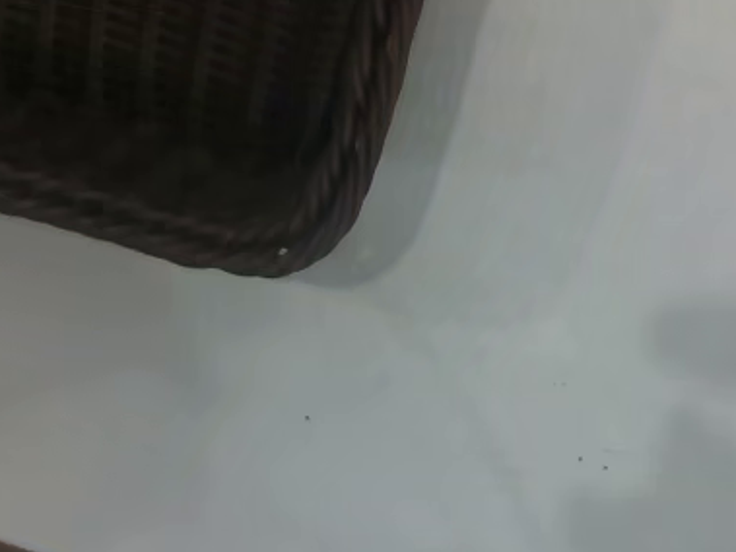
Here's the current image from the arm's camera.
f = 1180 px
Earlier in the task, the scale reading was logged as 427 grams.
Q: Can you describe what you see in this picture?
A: Part of a dark brown woven basket sits at the upper left on a pale, mostly bare surface with a few tiny dark specks.
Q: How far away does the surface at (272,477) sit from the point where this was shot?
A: 46.1cm
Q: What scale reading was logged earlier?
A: 427 grams
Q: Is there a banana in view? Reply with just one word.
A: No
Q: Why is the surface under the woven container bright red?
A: The surface is not red; it is a pale whitish grey.
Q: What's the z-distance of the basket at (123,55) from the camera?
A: 46.5cm
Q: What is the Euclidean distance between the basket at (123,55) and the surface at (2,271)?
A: 10.1cm
